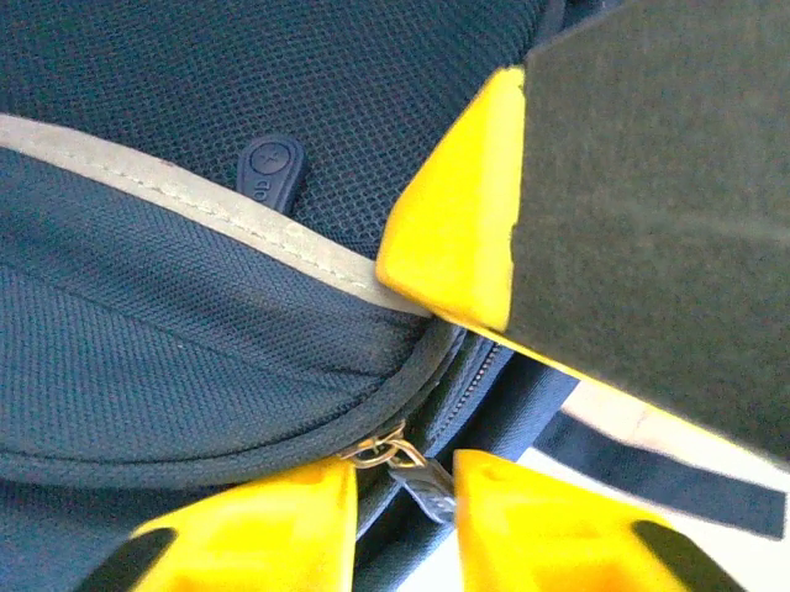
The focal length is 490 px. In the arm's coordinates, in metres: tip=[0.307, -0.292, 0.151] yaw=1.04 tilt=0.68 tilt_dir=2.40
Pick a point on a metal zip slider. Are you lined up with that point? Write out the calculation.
Metal zip slider: at (424, 477)
Going straight down, the gripper lands at: (403, 475)
Error right in the picture ≈ 0.002 m
Error up in the picture ≈ 0.000 m
Picture right, in the arm's axes = (cos(yaw), sin(yaw)) = (cos(1.04), sin(1.04)) = (0.506, 0.862)
Picture up, in the arm's axes = (-sin(yaw), cos(yaw)) = (-0.862, 0.506)
Move = error right × picture right + error up × picture up = 0.002 × (0.506, 0.862) + 0.000 × (-0.862, 0.506) = (0.001, 0.002) m
Target = tip + move = (0.307, -0.292) + (0.001, 0.002) = (0.308, -0.290) m
Distance to move = √(0.001² + 0.002²) = 0.002 m
Lined up (within 0.02 m)? 0.002 < 0.02, so yes
